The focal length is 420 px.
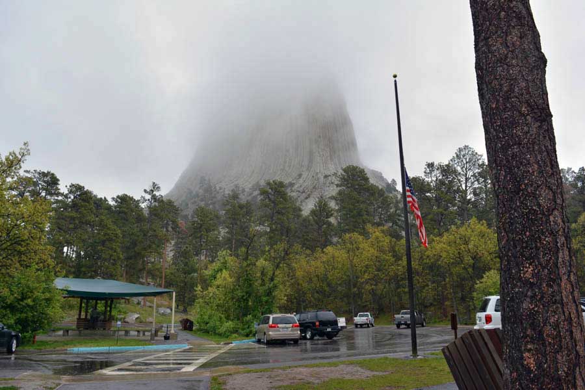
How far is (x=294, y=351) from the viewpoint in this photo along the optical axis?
18.6 metres

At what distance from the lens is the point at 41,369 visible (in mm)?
12672

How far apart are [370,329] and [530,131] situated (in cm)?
4197

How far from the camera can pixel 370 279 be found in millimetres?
59094

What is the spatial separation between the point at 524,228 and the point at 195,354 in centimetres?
1758

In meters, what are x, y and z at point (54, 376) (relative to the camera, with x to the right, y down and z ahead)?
(-6.25, 4.78, 11.05)

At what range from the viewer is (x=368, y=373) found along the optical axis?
1078 centimetres

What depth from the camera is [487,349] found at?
4.71m

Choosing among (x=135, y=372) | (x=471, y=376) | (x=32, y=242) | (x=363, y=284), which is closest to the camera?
(x=471, y=376)

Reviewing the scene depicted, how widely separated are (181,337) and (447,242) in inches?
1222

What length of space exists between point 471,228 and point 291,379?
4226 cm

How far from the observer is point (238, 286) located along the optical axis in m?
31.6

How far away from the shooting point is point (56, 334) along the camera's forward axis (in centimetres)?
3169

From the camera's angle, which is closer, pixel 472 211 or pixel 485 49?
pixel 485 49

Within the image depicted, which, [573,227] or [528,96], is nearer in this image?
[528,96]

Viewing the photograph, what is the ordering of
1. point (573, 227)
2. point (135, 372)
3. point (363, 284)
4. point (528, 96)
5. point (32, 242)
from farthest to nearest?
point (363, 284) > point (573, 227) > point (32, 242) > point (135, 372) > point (528, 96)

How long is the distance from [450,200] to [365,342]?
51.1 m

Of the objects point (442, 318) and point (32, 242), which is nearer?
point (32, 242)

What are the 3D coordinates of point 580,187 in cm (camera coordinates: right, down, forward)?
(5252, -136, 7650)

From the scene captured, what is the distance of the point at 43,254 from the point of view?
24.5m

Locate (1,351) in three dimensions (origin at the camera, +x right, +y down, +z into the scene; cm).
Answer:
(-1315, 707, 1898)

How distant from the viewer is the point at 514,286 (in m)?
3.44

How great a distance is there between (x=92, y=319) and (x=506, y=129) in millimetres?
35200
